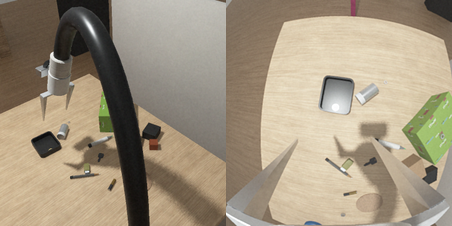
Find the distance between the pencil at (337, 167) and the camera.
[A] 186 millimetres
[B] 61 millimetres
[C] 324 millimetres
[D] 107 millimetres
[C] 324 millimetres
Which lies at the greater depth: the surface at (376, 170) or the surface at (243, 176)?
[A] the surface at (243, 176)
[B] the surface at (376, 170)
[A] the surface at (243, 176)
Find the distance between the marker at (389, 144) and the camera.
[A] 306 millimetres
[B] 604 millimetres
[A] 306 millimetres
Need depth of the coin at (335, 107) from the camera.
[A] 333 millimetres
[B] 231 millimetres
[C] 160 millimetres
[A] 333 millimetres
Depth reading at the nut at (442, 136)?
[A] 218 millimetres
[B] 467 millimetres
[A] 218 millimetres
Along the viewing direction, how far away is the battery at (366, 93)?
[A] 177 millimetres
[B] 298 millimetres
[B] 298 millimetres
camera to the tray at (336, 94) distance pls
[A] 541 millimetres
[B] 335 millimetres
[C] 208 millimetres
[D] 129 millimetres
[B] 335 millimetres
